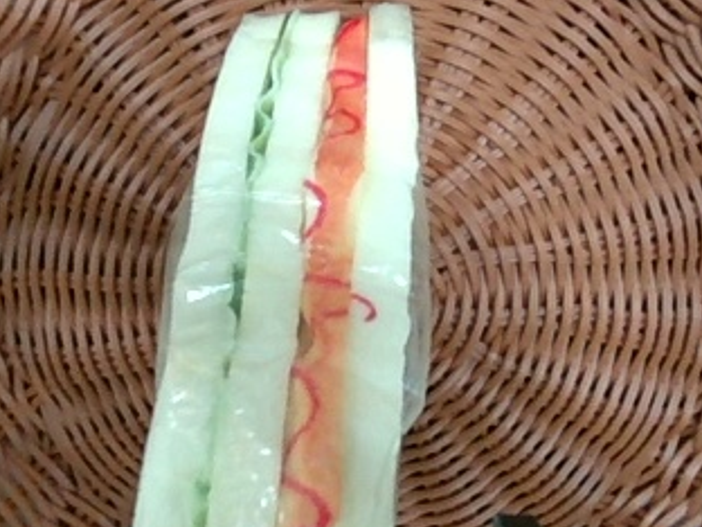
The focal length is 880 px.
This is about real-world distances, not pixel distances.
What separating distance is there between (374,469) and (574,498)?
13.0 cm

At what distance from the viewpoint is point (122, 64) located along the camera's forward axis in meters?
0.245

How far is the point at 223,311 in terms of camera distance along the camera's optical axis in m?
0.176

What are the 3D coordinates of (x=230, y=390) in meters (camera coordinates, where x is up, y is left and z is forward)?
(-0.024, 0.023, 0.165)

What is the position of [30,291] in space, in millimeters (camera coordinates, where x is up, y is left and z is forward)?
(-9, 98, 262)

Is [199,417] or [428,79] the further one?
[428,79]

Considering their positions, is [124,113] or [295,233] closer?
[295,233]

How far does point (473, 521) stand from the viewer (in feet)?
0.900

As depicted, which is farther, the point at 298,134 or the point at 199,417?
the point at 298,134

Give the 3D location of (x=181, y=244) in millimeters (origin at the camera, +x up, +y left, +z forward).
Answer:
(4, 38, 194)

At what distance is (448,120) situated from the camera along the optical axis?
0.248m

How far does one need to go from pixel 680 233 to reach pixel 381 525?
139 millimetres

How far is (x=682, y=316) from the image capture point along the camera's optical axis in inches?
10.18

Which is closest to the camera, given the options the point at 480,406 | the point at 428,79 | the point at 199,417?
the point at 199,417

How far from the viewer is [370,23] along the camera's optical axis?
20.9cm

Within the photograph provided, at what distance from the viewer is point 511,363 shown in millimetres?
263

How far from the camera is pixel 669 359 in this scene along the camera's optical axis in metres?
0.261

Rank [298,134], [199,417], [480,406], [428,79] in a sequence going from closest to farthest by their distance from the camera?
1. [199,417]
2. [298,134]
3. [428,79]
4. [480,406]

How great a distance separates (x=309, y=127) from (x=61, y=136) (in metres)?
0.094

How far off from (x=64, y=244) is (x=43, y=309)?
0.022m

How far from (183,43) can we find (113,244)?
61mm

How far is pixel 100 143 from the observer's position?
25.0 cm

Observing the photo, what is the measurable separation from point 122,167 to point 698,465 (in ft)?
0.622
